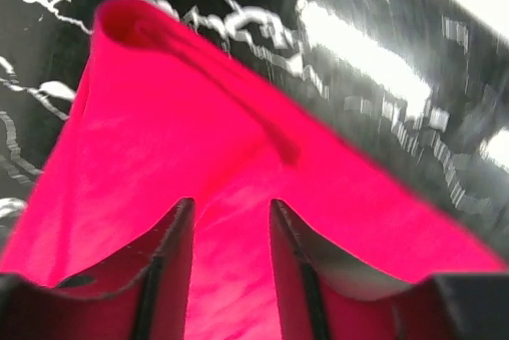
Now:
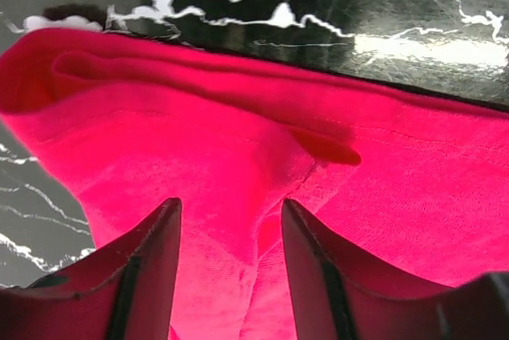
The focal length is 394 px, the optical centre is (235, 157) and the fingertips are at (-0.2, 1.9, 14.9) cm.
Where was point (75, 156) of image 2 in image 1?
[105, 96]
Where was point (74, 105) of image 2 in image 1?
[139, 59]
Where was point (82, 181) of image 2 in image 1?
[93, 119]
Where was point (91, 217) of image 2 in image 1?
[75, 156]
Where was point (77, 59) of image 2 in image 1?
[154, 29]
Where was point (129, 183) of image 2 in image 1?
[123, 138]
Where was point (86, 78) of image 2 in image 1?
[154, 44]
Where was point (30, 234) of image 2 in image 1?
out of view
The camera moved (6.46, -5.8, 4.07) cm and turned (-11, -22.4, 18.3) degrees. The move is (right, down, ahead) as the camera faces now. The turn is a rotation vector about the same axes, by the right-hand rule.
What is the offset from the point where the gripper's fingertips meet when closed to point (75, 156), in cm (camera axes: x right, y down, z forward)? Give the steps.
In image 1: (105, 96)
Lens distortion: small
Without the rotation = (105, 96) rotated by (11, 22.4, -18.3) degrees = (235, 41)
Disparity in x = 235 − 75 = 160 px
Pixels from centre = 235 − 235 = 0 px
Depth = (focal length × move right − pixels from centre × move ahead) ÷ disparity = (394 × 6.46 − 0 × 4.07) ÷ 160 = (2545.24 − 0) ÷ 160 = 2545.24 ÷ 160 = 15.9 cm
Right of the camera = (x − centre x) × depth ÷ focal length = (75 − 235) × 15.9 ÷ 394 = -6.5 cm
Down from the camera = (y − centre y) × depth ÷ focal length = (156 − 157) × 15.9 ÷ 394 = 0.0 cm
Offset = (right, down, depth) − fingertips = (-6.5, 0.0, 15.9) − (-0.2, 1.9, 14.9) = (-6.3, -1.9, 1.0) cm
Would the fingertips close on that exact spot? no
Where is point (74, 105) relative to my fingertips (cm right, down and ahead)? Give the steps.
In image 1: (139, 59)
Lens distortion: small
Without the rotation = (139, 59) rotated by (11, 22.4, -18.3) degrees = (253, -9)
Disparity in x = 253 − 74 = 179 px
Pixels from centre = 253 − 235 = 18 px
Depth = (focal length × move right − pixels from centre × move ahead) ÷ disparity = (394 × 6.46 − 18 × 4.07) ÷ 179 = (2545.24 − 73.26) ÷ 179 = 2471.98 ÷ 179 = 13.8 cm
Right of the camera = (x − centre x) × depth ÷ focal length = (74 − 235) × 13.8 ÷ 394 = -5.6 cm
Down from the camera = (y − centre y) × depth ÷ focal length = (105 − 157) × 13.8 ÷ 394 = -1.8 cm
Offset = (right, down, depth) − fingertips = (-5.6, -1.8, 13.8) − (-0.2, 1.9, 14.9) = (-5.4, -3.7, -1.1) cm
Would the fingertips close on that exact spot? no
